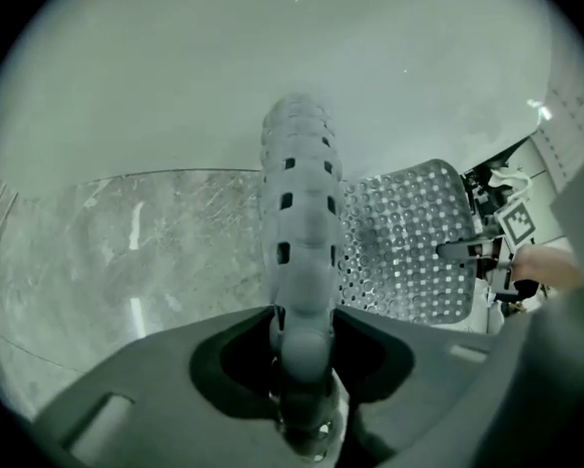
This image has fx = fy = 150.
Compute the depth of point column 194, row 168 in camera coordinates. Use m. Digits only. -> 0.231
Looking at this photo, what's the depth of point column 219, row 126, in m? Digits only. -> 0.177
Which one's nearer, point column 189, row 187 or point column 195, row 136? -> point column 195, row 136
